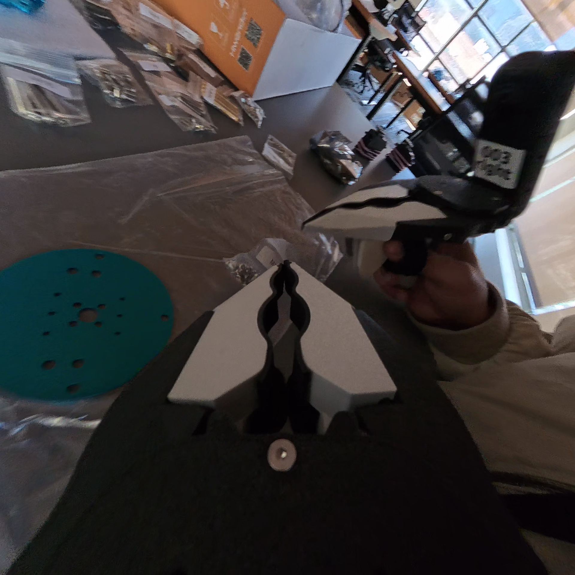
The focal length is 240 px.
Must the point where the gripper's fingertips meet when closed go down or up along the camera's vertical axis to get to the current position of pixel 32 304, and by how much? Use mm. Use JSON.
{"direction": "down", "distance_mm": 23}

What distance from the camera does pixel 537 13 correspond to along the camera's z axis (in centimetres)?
365.9

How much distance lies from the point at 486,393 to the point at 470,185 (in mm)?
192

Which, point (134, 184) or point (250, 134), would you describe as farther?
point (250, 134)

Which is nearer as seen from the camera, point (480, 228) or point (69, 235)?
point (69, 235)

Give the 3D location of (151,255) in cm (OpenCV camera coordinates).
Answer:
(-8.8, -2.1, 15.7)

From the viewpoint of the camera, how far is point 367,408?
0.063 m

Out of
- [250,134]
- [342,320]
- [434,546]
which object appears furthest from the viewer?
[250,134]

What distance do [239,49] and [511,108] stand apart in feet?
0.905

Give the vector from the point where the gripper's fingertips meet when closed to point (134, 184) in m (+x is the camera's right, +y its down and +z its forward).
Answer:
(-0.109, -0.059, 0.019)

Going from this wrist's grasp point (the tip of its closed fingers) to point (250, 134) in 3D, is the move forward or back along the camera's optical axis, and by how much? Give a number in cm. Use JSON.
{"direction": "forward", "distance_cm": 12.4}

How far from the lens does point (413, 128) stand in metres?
4.657

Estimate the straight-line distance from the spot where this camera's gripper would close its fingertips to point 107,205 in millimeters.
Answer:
122

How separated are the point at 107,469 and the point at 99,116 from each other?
232 millimetres

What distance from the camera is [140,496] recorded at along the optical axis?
44mm

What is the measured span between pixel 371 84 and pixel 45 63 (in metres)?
5.037

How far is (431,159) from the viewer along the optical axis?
1886 millimetres

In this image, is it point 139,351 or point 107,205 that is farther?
point 107,205

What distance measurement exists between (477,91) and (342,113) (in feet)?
5.790

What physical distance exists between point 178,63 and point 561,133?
6.430 meters

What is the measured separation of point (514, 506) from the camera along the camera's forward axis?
0.162 meters

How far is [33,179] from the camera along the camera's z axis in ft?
0.453

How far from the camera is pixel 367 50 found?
334.9cm

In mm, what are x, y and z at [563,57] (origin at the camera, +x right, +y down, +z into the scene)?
(153, -128, 134)

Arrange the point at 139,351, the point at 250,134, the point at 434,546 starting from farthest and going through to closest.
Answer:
the point at 250,134
the point at 139,351
the point at 434,546

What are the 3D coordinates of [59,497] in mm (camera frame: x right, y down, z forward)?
(-91, 84, 96)

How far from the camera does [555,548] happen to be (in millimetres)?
138
